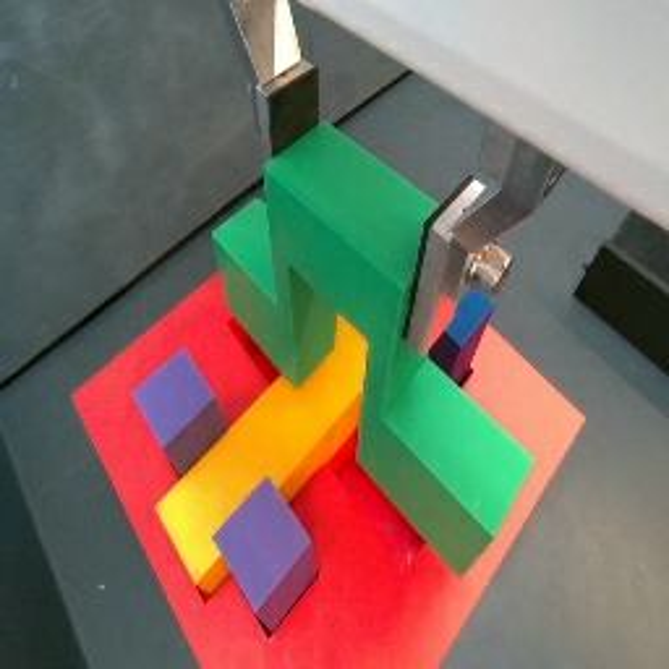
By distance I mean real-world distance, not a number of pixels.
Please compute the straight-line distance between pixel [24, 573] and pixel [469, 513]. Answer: It comes to 259 mm.
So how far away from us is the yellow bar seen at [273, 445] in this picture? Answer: Estimated at 215 mm.
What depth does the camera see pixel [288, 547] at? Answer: About 167 mm from the camera.
